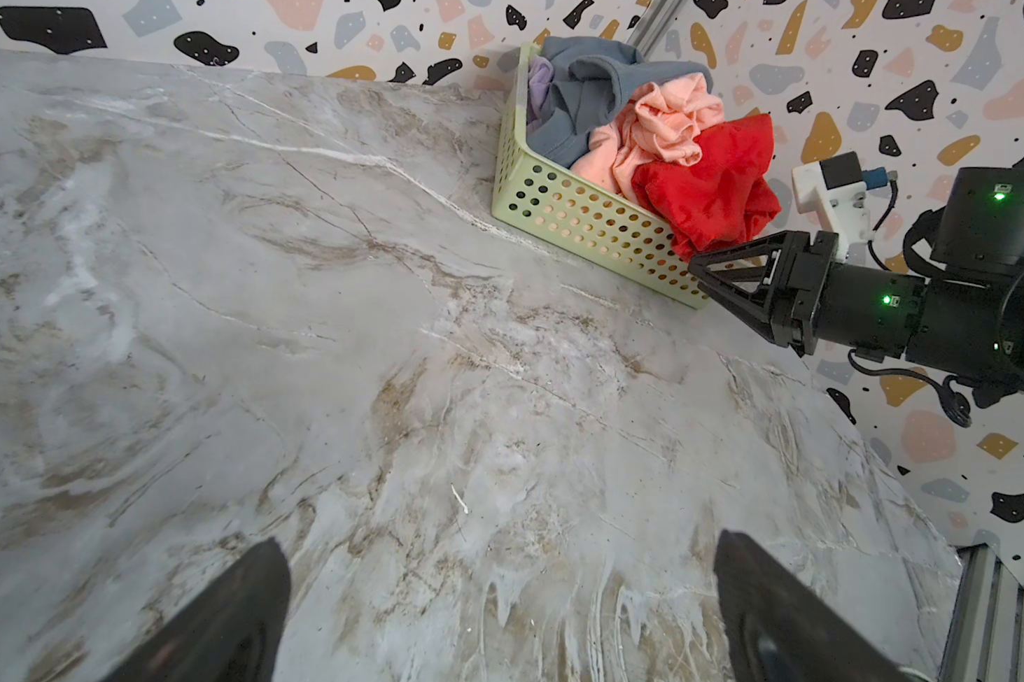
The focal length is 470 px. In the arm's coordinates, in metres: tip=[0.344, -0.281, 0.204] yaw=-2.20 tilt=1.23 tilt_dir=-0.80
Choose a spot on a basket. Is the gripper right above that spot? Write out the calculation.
Basket: pixel (566, 213)
Where the gripper would land: (328, 673)
Error right in the picture ≈ 0.135 m
Error up in the picture ≈ 0.326 m
Picture right, in the arm's axes = (cos(yaw), sin(yaw)) = (cos(-2.20), sin(-2.20)) = (-0.589, -0.808)
Picture up, in the arm's axes = (-sin(yaw), cos(yaw)) = (0.808, -0.589)
Move = error right × picture right + error up × picture up = 0.135 × (-0.589, -0.808) + 0.326 × (0.808, -0.589) = (0.184, -0.301) m
Target = tip + move = (0.344, -0.281) + (0.184, -0.301) = (0.528, -0.582) m
Distance to move = √(0.184² + (-0.301)²) = 0.353 m
Lined up (within 0.02 m)? 0.353 ≥ 0.02, so no
